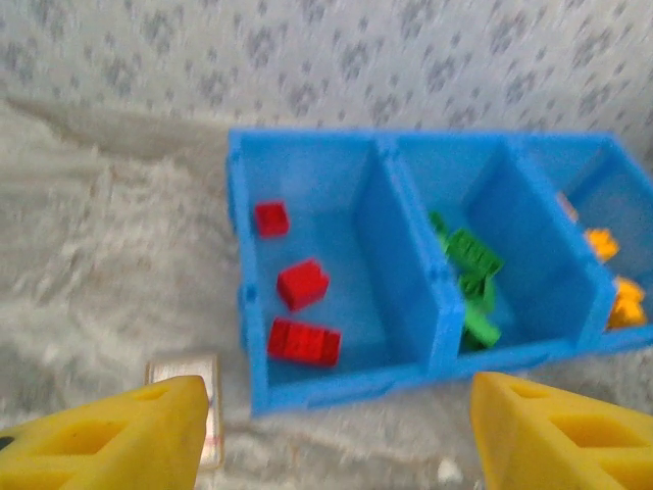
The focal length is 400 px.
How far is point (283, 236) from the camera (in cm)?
44.4
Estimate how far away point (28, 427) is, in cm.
6.7
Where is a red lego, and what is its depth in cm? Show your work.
Position in the image: (301, 284)
Opposite edges: (280, 295), (326, 272)
Apparent span = √((326 − 280)² + (295 − 272)²) = 51 px
Physical span ≈ 5.0 cm
Distance from the camera = focal length × physical span / apparent span = 400 × 5.0 / 51 = 39.2 cm
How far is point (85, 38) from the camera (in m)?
0.46
